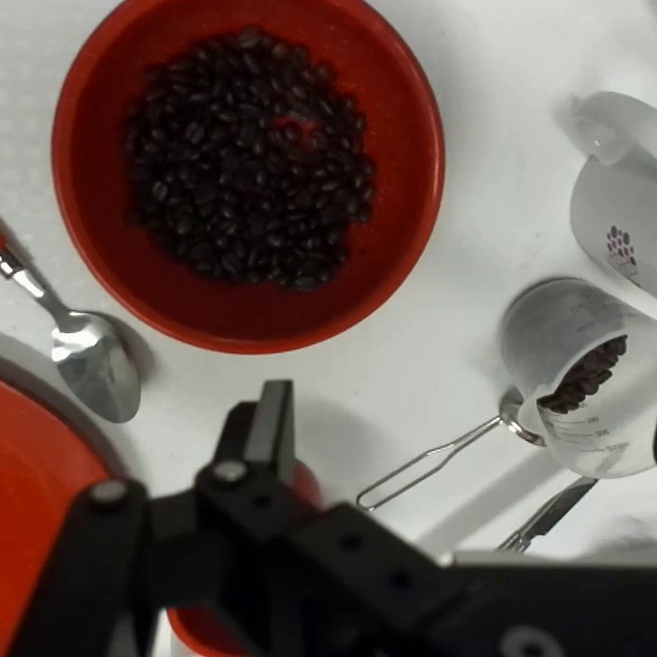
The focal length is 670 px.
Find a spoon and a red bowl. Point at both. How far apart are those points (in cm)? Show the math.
Spoon: pixel (88, 354), depth ≈ 35.6 cm
Red bowl: pixel (250, 318), depth ≈ 32.7 cm
Offset across the image ≈ 9.2 cm
Depth offset = 35.6 - 32.7 = 2.9 cm
Total distance = √(offset across the image² + depth offset²) = √(9.2² + 2.9²) = 9.6 cm
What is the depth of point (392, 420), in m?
0.405
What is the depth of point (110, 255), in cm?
30.0
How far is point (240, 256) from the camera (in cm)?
33.8
